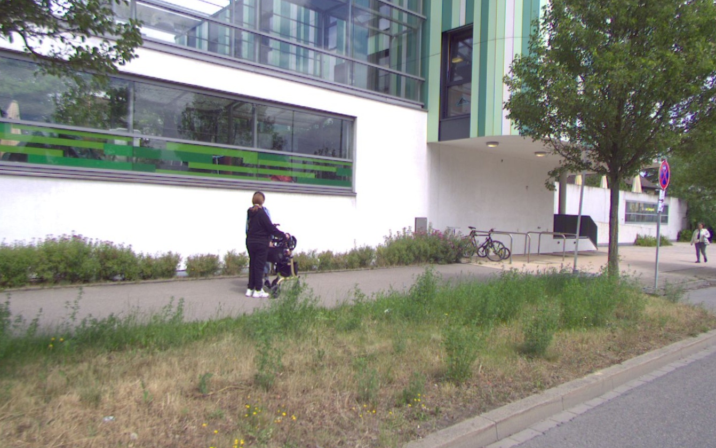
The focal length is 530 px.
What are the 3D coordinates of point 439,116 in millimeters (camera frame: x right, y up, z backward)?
(2489, 3194, -16495)

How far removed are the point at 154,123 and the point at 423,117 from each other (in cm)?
798

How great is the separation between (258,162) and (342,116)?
3.00 meters

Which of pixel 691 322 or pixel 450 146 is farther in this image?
pixel 450 146

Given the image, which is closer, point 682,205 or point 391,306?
point 391,306

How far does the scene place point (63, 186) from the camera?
9651 millimetres

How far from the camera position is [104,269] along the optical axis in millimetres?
8881

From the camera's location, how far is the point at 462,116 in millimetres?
15876

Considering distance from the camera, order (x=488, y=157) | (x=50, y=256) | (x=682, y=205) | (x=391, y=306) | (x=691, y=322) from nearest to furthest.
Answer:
(x=391, y=306) → (x=691, y=322) → (x=50, y=256) → (x=488, y=157) → (x=682, y=205)

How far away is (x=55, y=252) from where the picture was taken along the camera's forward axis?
8494 millimetres

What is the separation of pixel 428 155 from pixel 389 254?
14.4 ft

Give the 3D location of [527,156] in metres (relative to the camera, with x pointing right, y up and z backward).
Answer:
(6.53, 2.49, -20.83)

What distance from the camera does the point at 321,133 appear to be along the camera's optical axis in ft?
51.1

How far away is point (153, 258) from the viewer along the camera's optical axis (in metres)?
9.45

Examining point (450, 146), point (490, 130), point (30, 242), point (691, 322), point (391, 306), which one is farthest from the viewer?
point (450, 146)

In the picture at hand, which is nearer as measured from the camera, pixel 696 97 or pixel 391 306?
pixel 391 306

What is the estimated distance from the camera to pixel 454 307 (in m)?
7.57

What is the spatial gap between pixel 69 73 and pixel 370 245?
36.9ft

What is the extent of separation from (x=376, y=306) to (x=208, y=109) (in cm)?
877

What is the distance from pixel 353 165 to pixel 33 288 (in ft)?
29.0

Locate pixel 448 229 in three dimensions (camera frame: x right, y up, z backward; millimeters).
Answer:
(2669, -160, -15841)

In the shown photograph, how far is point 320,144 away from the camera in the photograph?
15.7 meters

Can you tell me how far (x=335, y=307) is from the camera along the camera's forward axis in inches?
307
